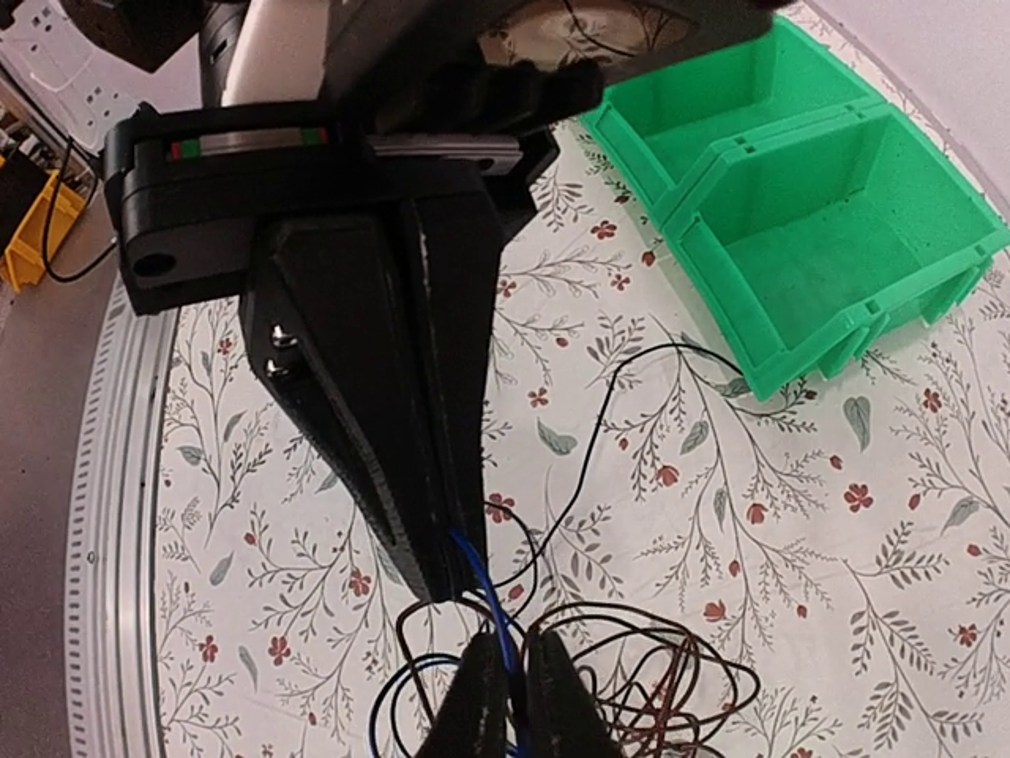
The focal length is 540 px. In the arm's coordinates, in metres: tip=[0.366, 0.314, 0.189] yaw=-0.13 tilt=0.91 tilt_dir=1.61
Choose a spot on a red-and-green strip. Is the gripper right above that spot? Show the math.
Red-and-green strip: pixel (254, 146)
Going straight down, the gripper lands at: (592, 629)
Gap right in the picture ≈ -0.033 m
Gap up in the picture ≈ 0.081 m
Picture right, in the arm's axes = (cos(yaw), sin(yaw)) = (cos(-0.13), sin(-0.13)) = (0.992, -0.130)
Picture up, in the arm's axes = (-sin(yaw), cos(yaw)) = (0.130, 0.992)
Move = gap right × picture right + gap up × picture up = -0.033 × (0.992, -0.130) + 0.081 × (0.130, 0.992) = (-0.022, 0.085) m
New position = tip + move = (0.366, 0.314) + (-0.022, 0.085) = (0.344, 0.399) m
Distance to move = √((-0.022)² + 0.085²) = 0.088 m
Lined up (within 0.02 m)? 0.088 ≥ 0.02, so no
